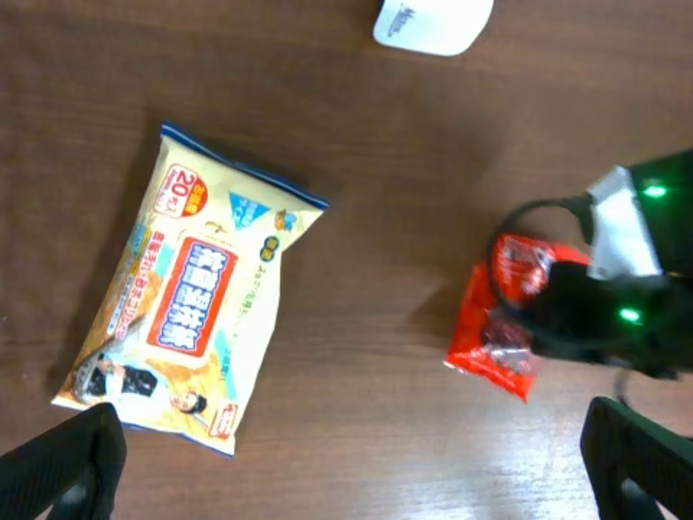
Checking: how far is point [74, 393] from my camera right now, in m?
approximately 0.337 m
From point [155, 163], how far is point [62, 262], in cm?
approximately 10.2 cm
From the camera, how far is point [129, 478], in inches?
approximately 14.4 in
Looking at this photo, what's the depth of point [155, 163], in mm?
approximately 377 mm
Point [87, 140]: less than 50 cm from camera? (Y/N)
Y
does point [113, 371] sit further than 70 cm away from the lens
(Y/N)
N
